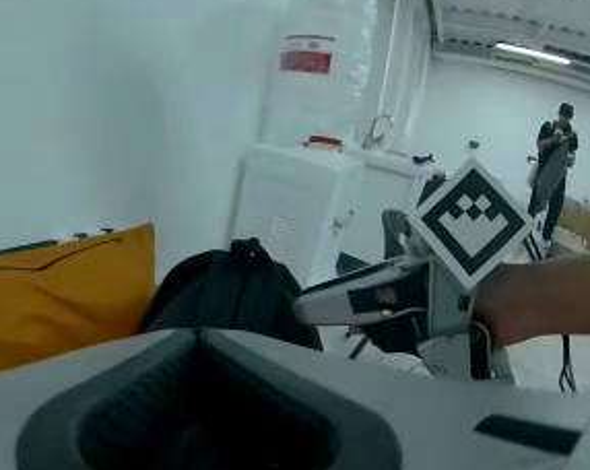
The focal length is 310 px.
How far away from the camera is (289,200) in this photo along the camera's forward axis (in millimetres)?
942

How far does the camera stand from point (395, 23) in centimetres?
327.8

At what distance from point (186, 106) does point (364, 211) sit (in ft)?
5.04

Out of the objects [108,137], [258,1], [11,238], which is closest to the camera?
[11,238]

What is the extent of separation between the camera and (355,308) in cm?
26.0

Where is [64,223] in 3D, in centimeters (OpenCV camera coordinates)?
(-45.6, -0.8, 51.6)

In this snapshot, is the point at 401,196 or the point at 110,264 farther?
the point at 401,196

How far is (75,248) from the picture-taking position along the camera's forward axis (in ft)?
1.48

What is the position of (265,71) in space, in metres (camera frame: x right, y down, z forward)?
(-0.077, -0.536, 0.942)

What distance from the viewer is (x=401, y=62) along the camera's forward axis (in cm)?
349.2

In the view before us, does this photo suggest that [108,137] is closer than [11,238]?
No

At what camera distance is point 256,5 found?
31.14 inches

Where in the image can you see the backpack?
(227, 285)

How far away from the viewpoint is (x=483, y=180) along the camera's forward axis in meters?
0.22

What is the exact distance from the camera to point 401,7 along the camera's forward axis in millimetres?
3202

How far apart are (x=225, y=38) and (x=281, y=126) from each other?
0.32m

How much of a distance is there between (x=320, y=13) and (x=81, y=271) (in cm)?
89.3

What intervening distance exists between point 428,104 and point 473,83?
86.6cm
